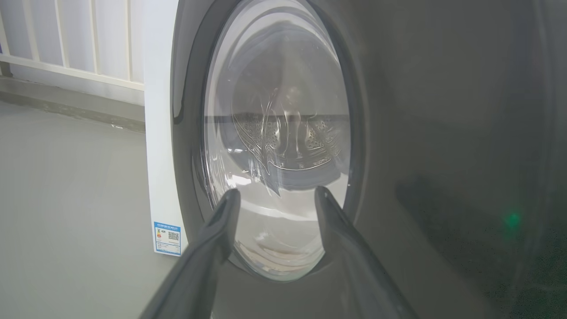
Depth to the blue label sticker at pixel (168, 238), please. Roughly 54.6 cm
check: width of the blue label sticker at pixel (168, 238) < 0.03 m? No
